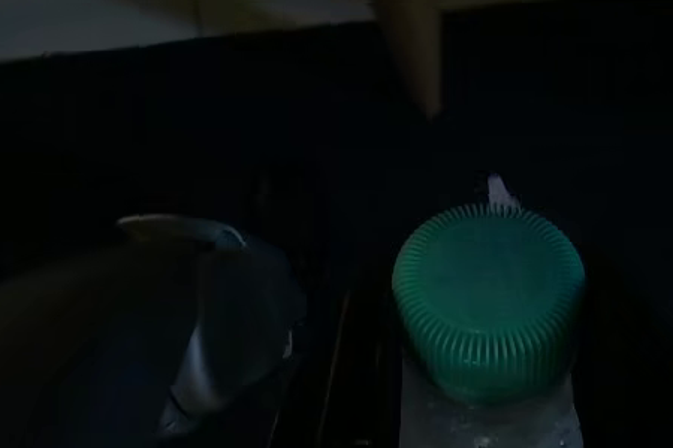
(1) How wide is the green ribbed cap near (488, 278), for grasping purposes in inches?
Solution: 1.0 in.
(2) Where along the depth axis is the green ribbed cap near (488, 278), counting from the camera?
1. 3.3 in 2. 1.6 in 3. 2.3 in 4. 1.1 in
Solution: 1. 3.3 in
